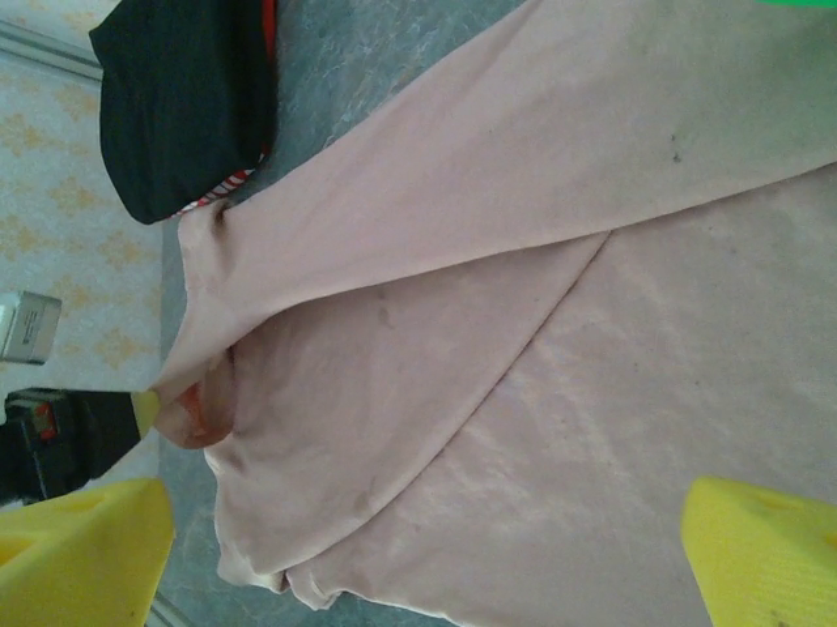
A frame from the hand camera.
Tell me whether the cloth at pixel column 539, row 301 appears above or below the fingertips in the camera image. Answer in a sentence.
The cloth at pixel column 539, row 301 appears above the fingertips in the camera image.
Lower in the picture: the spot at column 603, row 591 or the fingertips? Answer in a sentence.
The spot at column 603, row 591 is lower in the picture.
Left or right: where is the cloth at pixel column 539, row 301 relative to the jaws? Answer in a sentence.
To bring the tool in line with the cloth at pixel column 539, row 301, nudge it right.
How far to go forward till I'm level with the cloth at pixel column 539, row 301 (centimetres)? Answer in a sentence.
The axial distance from the jaws to the cloth at pixel column 539, row 301 is 15.5 centimetres.
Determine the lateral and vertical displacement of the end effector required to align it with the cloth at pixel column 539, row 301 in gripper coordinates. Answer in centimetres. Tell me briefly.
Move the gripper 5.5 centimetres right and 3.2 centimetres down.
